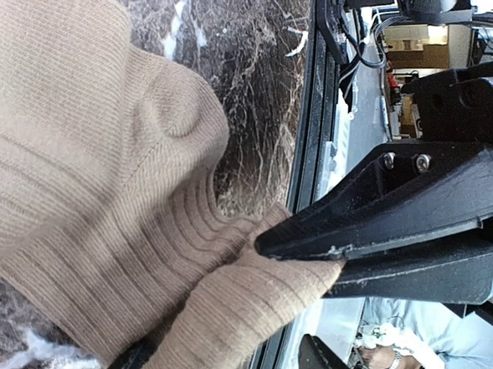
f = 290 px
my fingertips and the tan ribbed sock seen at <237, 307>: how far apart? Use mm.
32 mm.

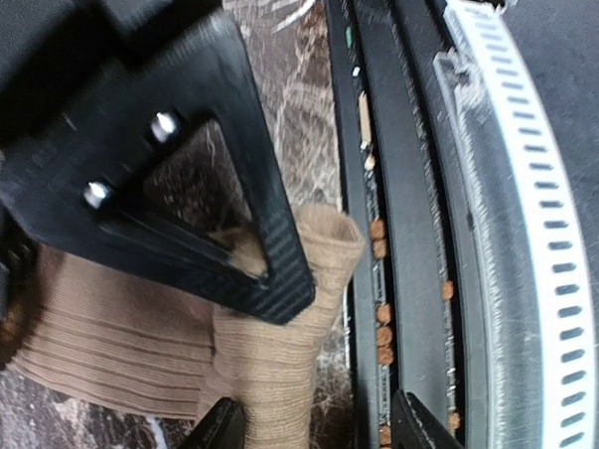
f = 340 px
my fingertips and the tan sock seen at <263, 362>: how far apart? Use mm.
22 mm.

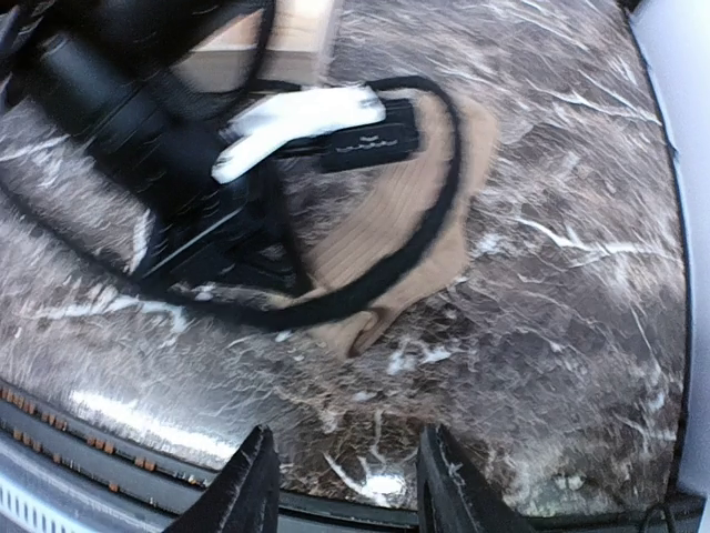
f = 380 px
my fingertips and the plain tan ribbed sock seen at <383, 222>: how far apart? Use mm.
196 mm.

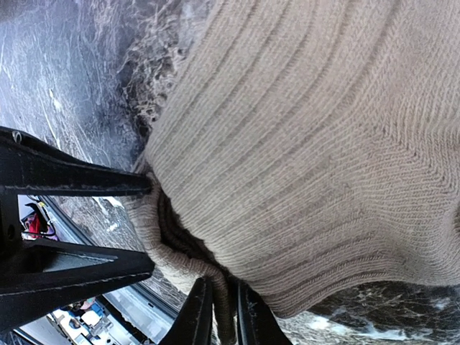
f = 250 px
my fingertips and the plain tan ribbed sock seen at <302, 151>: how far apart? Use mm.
73 mm.

